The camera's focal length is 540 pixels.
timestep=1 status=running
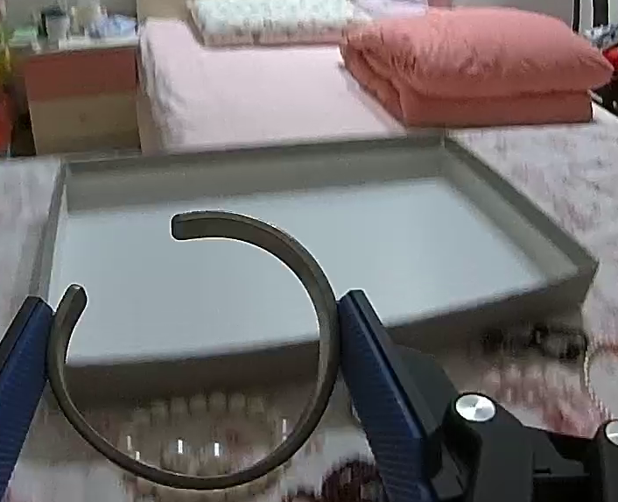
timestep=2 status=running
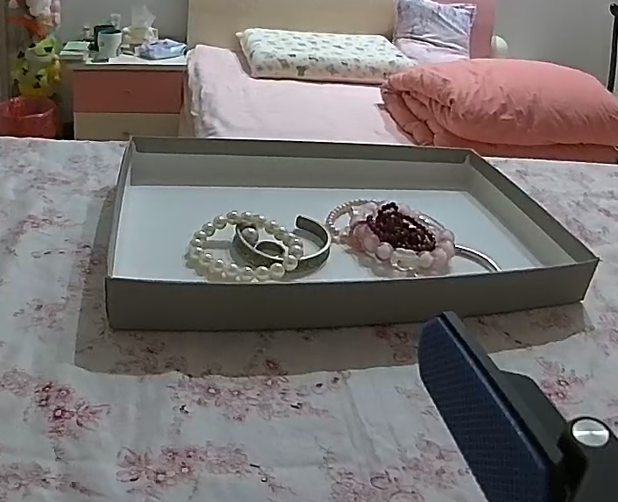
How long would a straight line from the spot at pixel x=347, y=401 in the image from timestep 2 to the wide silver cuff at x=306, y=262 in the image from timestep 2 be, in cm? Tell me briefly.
I get 11.2 cm.
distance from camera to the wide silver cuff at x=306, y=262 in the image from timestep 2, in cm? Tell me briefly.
Maybe 34.9 cm.
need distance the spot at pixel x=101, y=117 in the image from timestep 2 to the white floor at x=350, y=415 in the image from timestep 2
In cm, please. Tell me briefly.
195.8 cm or so.
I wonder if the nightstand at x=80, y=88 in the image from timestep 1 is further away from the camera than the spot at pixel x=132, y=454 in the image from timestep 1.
yep
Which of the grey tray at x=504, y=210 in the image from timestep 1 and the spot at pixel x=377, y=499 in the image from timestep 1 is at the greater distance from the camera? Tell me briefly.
The grey tray at x=504, y=210 in the image from timestep 1 is farther.
